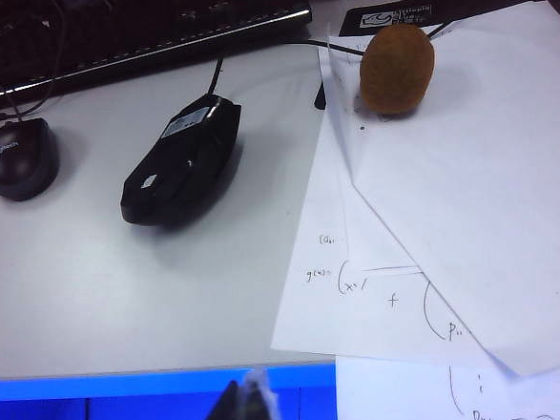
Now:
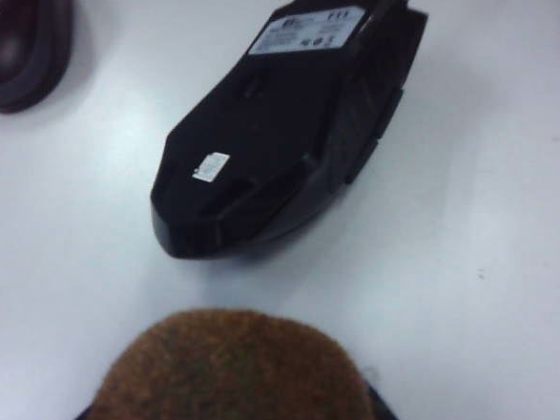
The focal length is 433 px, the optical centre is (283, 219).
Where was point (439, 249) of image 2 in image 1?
[268, 205]
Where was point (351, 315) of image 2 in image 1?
[229, 240]
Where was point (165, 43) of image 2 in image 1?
[116, 151]
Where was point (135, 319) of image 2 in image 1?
[118, 270]
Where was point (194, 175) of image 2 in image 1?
[141, 187]
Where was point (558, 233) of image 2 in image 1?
[321, 187]
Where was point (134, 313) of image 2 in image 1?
[117, 268]
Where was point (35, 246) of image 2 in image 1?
[53, 257]
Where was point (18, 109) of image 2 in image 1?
[29, 199]
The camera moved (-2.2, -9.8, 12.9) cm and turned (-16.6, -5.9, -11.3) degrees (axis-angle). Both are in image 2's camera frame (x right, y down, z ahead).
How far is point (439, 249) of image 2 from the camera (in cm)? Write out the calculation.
Match in image 1: (268, 205)
Lens distortion: small
Without the rotation = (268, 205) rotated by (16.6, 5.9, 11.3) degrees = (329, 77)
Shift in y = 77 − 249 = -172 px
Pixels from centre = 77 − 219 = -142 px
Depth = (focal length × move down − pixels from centre × move ahead) / shift = (433 × (-9.8) − (-142) × 12.9) / (-172) = (-4243.4 − (-1831.8)) / (-172) = -2411.6 / (-172) = 14.0 cm
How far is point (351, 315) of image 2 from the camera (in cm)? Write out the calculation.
Match in image 1: (229, 240)
Lens distortion: small
Without the rotation = (229, 240) rotated by (16.6, 5.9, 11.3) degrees = (282, 107)
Shift in y = 107 − 315 = -208 px
Pixels from centre = 107 − 219 = -112 px
Depth = (focal length × move down − pixels from centre × move ahead) / shift = (433 × (-9.8) − (-112) × 12.9) / (-208) = (-4243.4 − (-1444.8)) / (-208) = -2798.6 / (-208) = 13.5 cm
